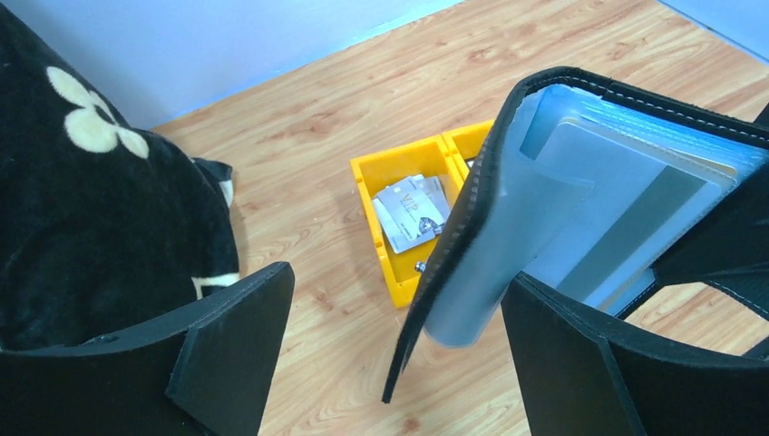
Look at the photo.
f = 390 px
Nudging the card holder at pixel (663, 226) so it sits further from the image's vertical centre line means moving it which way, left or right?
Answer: Right.
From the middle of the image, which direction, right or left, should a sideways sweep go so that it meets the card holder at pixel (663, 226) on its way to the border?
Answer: Right.
